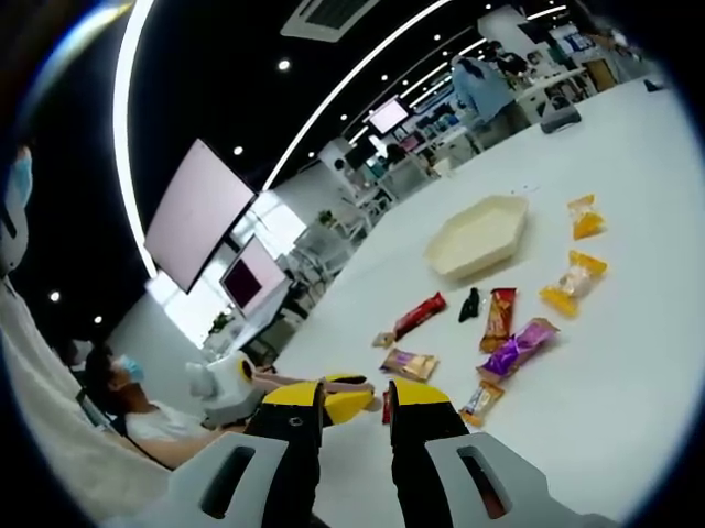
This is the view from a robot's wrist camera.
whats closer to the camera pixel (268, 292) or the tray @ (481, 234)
That's the tray @ (481, 234).
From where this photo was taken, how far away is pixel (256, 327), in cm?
I'd estimate 73.1 cm.
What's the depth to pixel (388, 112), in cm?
It's about 239.0 cm away.
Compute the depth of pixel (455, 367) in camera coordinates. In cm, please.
It's 22.3 cm away.
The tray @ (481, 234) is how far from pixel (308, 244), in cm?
It's about 212.1 cm.
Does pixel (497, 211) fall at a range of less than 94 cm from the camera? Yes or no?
yes
